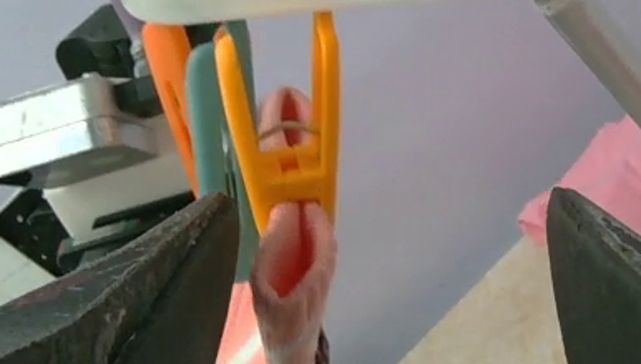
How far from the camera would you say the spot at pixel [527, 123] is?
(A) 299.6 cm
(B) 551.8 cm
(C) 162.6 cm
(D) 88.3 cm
D
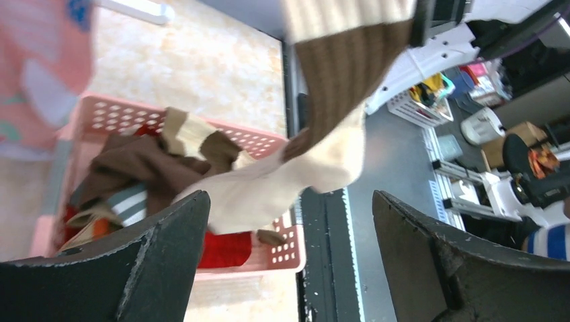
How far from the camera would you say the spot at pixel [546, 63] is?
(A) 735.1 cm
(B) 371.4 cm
B
